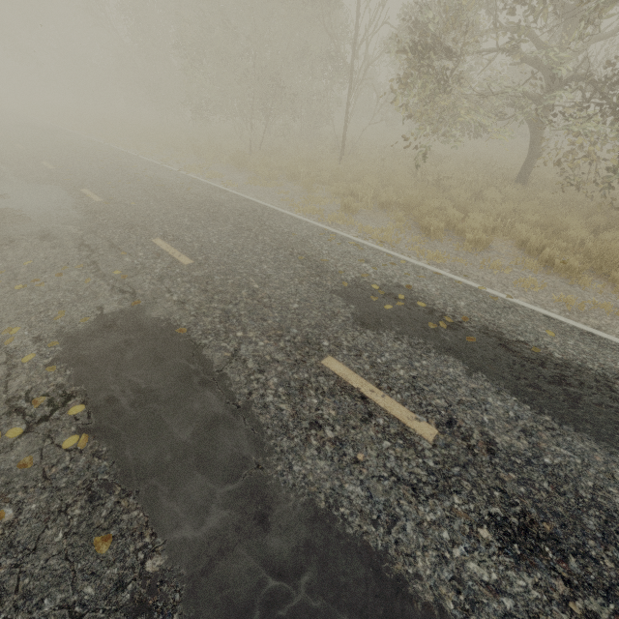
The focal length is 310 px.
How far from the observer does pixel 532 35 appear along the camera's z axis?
1022 centimetres

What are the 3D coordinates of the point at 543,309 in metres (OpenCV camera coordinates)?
(4.16, -0.01, 5.51)

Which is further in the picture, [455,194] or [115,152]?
[115,152]

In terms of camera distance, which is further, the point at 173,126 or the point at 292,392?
the point at 173,126

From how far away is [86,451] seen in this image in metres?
2.96

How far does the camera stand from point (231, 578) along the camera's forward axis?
7.29 feet

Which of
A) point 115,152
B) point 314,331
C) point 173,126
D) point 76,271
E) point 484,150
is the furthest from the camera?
point 173,126

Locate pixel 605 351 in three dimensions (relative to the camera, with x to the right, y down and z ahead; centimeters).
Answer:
(423, 60, 441)

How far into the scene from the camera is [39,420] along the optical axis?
3215mm

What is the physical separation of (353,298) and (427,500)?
310 centimetres

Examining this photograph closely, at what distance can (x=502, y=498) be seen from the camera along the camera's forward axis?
2678 mm

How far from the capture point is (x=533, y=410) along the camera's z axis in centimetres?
345

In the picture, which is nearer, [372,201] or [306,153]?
[372,201]

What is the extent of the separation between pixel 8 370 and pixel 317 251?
16.9 feet

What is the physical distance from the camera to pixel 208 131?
20844 mm

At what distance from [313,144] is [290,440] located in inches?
728

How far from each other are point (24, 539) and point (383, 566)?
2769 mm

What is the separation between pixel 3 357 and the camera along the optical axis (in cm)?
391

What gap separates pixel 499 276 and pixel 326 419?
5.35m

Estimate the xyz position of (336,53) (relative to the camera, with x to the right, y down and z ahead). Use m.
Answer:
(1.33, -12.75, 15.43)

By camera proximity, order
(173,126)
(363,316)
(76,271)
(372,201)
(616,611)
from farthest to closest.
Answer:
(173,126)
(372,201)
(76,271)
(363,316)
(616,611)

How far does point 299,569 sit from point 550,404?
3197 mm

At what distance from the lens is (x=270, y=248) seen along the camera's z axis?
662 cm
